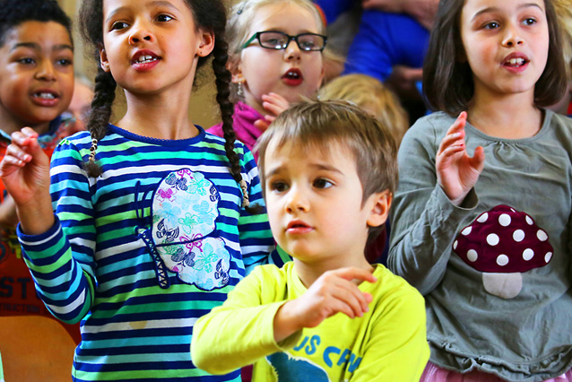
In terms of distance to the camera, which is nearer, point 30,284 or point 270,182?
point 270,182

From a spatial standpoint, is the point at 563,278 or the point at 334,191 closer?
the point at 334,191

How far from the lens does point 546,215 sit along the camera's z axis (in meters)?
1.61

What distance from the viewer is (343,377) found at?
116 cm

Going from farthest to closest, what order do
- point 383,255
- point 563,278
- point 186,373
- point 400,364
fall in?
point 383,255, point 563,278, point 186,373, point 400,364

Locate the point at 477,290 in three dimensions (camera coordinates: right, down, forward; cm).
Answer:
(35, 18, 160)

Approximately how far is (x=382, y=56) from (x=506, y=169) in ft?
3.45

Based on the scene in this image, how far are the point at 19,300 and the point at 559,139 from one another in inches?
45.7

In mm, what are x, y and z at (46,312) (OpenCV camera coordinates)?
(-512, 259, 1894)

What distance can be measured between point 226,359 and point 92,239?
399 mm

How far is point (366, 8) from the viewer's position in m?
2.67

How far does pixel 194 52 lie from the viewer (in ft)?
5.00

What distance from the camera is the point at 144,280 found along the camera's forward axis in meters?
1.38

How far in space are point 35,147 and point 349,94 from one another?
42.3 inches

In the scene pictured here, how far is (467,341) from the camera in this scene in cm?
159

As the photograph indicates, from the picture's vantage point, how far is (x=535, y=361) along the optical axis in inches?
61.5

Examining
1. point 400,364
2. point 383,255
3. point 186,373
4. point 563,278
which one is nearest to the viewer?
point 400,364

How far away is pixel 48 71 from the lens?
2.09m

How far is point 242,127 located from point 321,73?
0.26 metres

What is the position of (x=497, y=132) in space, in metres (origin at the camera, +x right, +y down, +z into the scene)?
(0.40, -0.11, 1.68)

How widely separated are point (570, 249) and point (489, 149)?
0.78 feet

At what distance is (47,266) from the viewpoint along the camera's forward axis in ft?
4.21

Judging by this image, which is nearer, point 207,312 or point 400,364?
point 400,364
